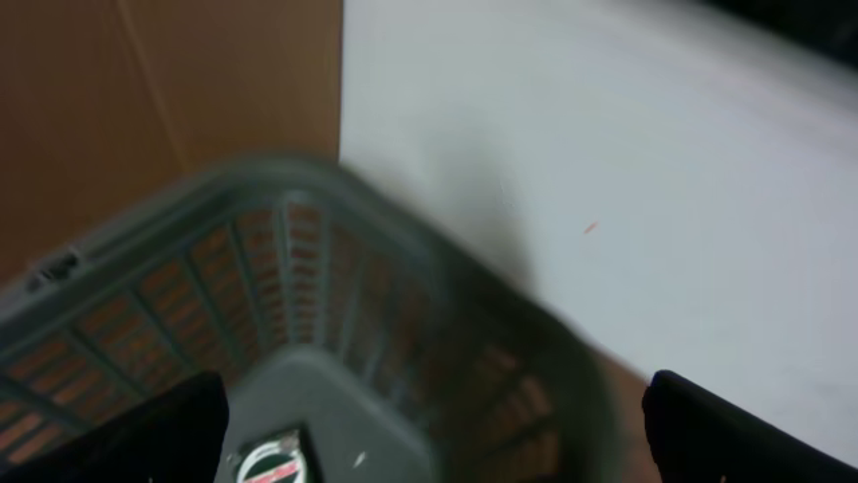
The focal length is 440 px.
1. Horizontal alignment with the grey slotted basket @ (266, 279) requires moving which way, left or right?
Left
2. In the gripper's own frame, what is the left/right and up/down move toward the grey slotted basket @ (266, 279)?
Left by 13.3 centimeters; down by 10.9 centimeters
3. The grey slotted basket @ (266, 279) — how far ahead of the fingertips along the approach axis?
Around 23.0 centimeters
